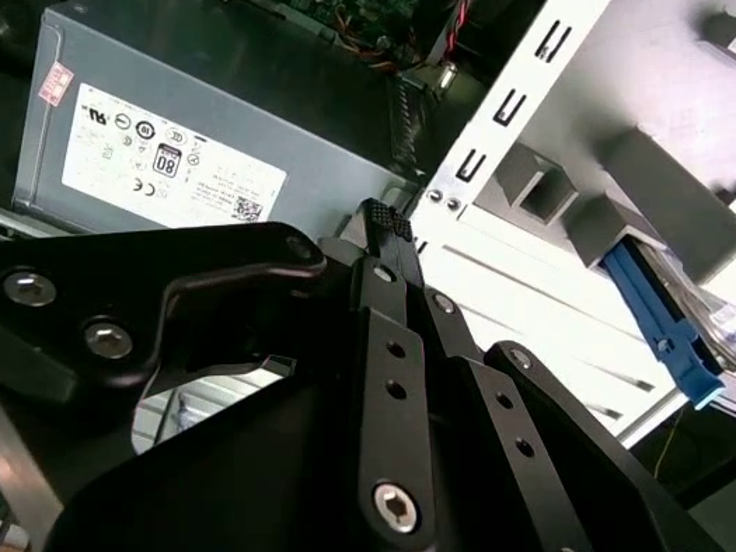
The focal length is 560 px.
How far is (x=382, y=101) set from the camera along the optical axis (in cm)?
26.9

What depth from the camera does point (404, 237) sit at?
6.02 inches

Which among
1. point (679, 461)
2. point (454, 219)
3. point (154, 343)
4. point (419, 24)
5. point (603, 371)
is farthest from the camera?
point (679, 461)

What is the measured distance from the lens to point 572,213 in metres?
0.383

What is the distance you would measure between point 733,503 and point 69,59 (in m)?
2.146

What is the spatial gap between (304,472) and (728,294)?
0.242m

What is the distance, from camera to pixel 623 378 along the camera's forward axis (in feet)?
1.562

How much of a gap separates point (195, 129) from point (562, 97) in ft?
0.777

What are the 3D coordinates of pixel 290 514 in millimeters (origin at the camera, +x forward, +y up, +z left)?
(66, -29, 9)

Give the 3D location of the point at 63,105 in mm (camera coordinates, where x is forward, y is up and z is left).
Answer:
(190, 60, 108)

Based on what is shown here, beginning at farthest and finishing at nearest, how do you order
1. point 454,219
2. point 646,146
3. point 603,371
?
1. point 603,371
2. point 646,146
3. point 454,219

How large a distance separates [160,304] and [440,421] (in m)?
0.051

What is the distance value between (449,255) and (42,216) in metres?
0.271

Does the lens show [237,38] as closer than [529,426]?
No

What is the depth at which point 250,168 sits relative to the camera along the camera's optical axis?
0.203 metres

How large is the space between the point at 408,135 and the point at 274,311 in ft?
0.522

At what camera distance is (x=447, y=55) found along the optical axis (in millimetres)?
179

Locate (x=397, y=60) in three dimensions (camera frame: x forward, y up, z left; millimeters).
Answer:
(310, 121, -16)

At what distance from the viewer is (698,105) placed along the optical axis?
34.0cm

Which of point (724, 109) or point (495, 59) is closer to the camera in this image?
point (495, 59)

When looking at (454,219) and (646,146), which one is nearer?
(454,219)

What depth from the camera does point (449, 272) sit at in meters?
0.416

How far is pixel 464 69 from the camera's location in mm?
186
